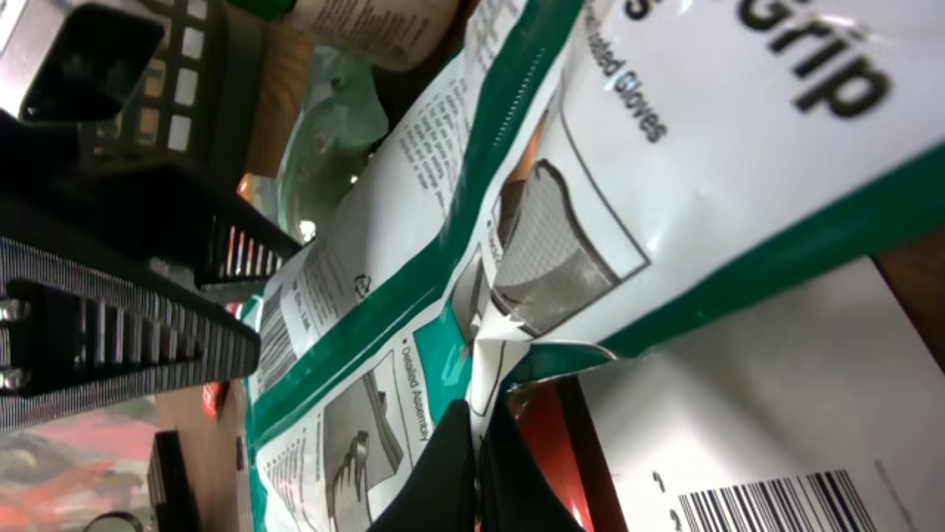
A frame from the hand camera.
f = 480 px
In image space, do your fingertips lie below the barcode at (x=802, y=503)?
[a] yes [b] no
b
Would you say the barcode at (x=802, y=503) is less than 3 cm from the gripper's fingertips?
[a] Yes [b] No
b
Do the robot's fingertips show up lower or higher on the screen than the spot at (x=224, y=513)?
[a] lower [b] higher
b
